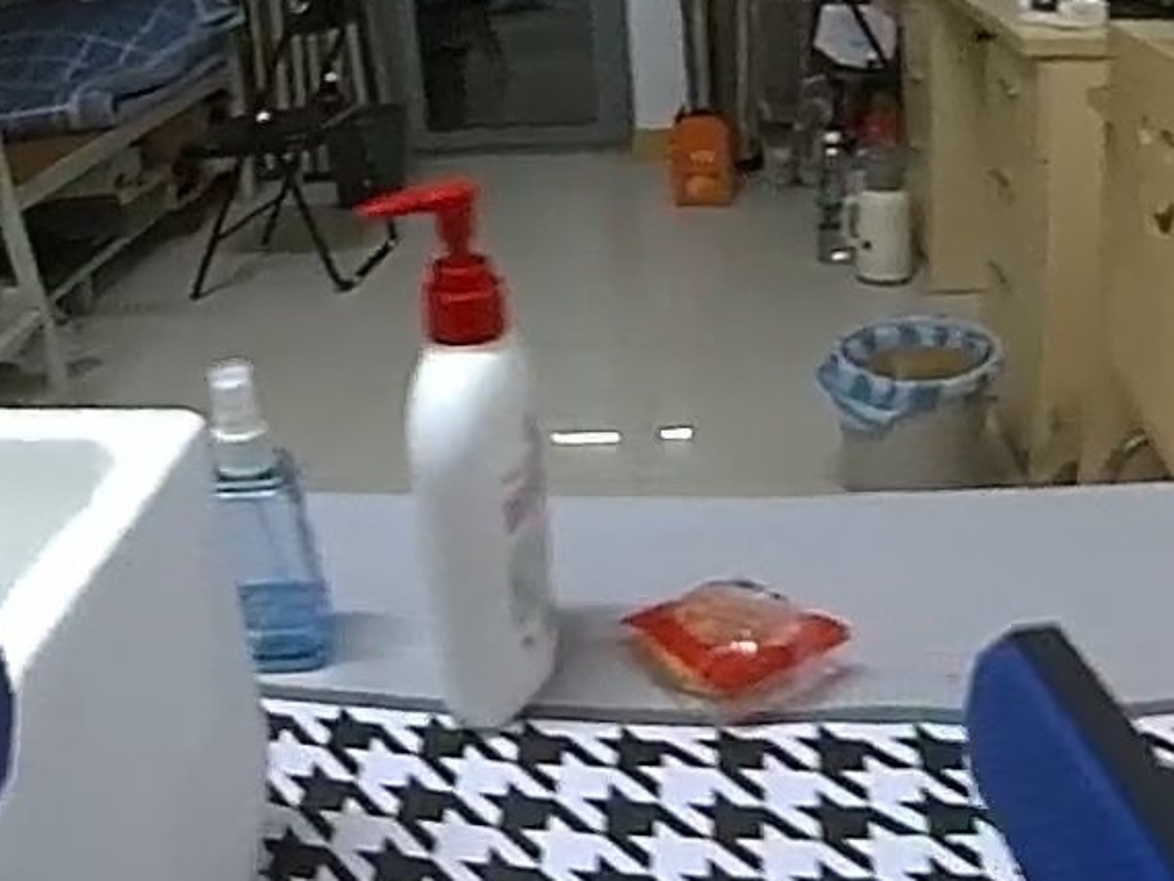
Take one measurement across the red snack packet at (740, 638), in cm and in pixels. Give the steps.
True size ≈ 6.5 cm
Endpoints: (654, 670), (817, 611)
Apparent size = √((817 - 654)² + (670 - 611)²) = 173 px
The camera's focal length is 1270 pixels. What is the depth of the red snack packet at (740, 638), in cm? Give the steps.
Depth = focal length × true size / apparent size = 1270 × 6.5 / 173 = 47.7 cm
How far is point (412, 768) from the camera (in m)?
0.434
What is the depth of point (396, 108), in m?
3.823
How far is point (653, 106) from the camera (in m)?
3.991
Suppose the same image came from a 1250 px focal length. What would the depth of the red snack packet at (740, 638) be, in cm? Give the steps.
Depth = focal length × true size / apparent size = 1250 × 6.5 / 173 = 47.0 cm
